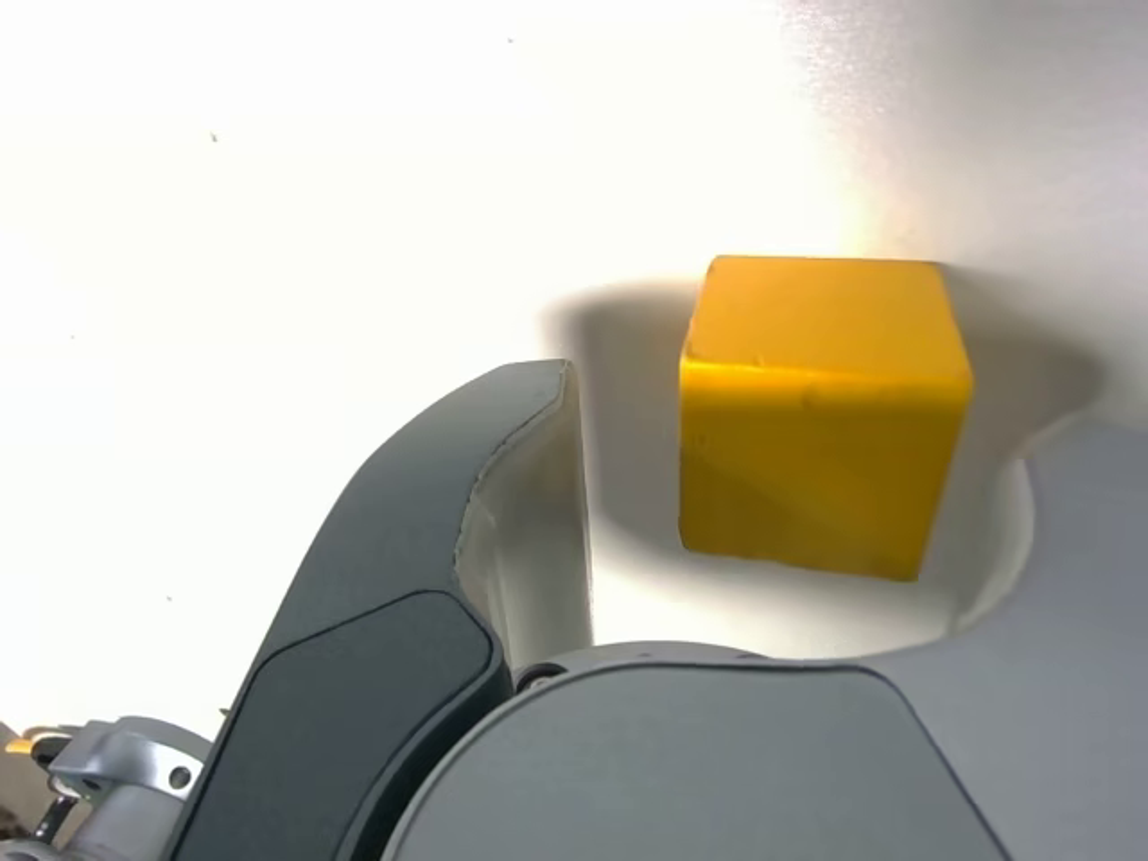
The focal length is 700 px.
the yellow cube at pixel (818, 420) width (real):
0.039 m.
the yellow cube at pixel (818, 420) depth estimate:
0.100 m.
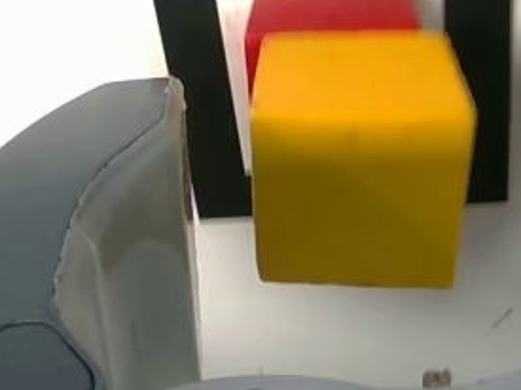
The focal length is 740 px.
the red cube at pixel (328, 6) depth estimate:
0.185 m.
